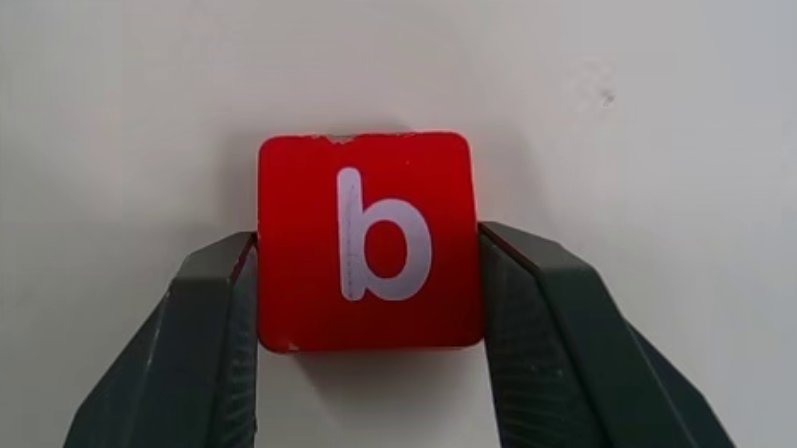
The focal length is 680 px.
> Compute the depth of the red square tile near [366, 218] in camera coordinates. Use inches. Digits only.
4
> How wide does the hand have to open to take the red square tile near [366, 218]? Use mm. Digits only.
31
